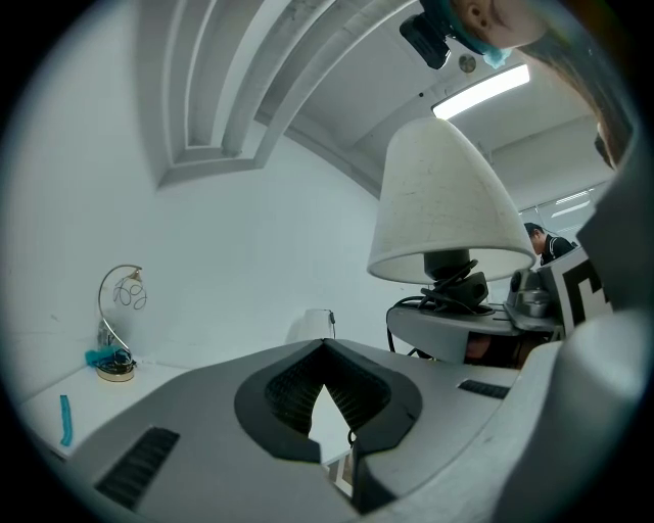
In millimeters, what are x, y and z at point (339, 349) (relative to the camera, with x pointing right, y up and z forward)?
(7, -52, 84)

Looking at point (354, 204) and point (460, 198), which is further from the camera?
point (354, 204)

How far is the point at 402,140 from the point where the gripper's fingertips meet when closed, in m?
0.188

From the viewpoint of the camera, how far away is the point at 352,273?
121.7cm

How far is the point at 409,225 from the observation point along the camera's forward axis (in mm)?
99

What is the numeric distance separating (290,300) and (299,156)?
115.0 centimetres

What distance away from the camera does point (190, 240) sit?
0.602m

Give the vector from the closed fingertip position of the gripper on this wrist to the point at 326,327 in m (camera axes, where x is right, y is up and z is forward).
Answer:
(-0.013, -0.280, 0.641)

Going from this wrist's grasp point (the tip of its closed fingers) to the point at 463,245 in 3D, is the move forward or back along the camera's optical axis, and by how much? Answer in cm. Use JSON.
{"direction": "back", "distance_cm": 4.1}

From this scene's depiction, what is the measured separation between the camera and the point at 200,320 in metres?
0.568

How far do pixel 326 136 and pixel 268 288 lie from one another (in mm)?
1974

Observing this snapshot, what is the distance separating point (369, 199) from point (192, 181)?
1.606m

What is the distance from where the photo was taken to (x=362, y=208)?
4.955 feet

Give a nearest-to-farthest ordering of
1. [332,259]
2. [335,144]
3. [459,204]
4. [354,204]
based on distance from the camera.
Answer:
[459,204] → [332,259] → [354,204] → [335,144]

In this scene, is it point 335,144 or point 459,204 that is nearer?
point 459,204

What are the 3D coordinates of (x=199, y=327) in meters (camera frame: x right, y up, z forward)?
(-0.585, -0.300, 0.558)

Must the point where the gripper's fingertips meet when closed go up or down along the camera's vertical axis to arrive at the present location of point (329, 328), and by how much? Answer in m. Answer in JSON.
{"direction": "down", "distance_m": 0.288}

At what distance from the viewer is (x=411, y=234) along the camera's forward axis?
0.096 m

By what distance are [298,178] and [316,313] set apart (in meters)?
0.976

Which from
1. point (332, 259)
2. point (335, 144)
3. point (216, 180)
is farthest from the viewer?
point (335, 144)

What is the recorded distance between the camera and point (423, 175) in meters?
0.095

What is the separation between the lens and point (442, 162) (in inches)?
3.34

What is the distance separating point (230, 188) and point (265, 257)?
46.7cm

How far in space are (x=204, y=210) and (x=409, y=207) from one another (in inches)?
36.52

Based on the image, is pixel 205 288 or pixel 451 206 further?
pixel 205 288

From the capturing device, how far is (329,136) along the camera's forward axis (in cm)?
168.6

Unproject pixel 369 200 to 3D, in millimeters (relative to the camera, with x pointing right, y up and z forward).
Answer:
(473, 693, 1639)
